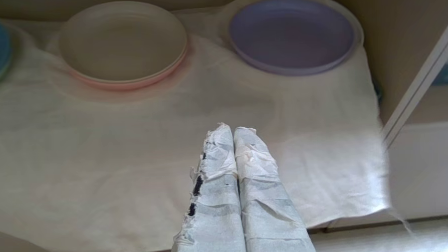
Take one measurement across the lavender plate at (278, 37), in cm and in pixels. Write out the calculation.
True span ≈ 20.0 cm
Endpoints: (230, 37), (355, 37)
Apparent span = 355 − 230 = 125 px
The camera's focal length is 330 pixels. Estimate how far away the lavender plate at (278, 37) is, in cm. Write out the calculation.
Distance from the camera = focal length × true span / apparent span = 330 × 20.0 / 125 = 52.8 cm
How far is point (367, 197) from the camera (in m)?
0.536
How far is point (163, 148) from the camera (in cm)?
46.0
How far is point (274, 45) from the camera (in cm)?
53.1
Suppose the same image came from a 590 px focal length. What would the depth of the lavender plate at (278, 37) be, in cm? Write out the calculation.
Distance from the camera = focal length × true span / apparent span = 590 × 20.0 / 125 = 94.4 cm
